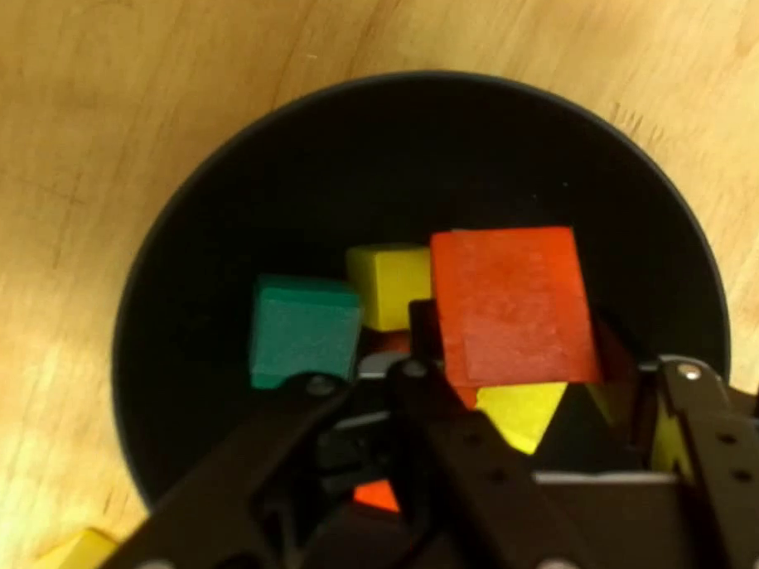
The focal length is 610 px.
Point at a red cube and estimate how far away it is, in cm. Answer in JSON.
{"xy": [514, 297], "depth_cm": 15.5}
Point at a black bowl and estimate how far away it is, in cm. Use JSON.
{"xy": [377, 155], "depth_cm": 19.6}
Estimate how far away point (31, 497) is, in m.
0.231
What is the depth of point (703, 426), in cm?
9.9
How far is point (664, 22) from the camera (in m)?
0.212
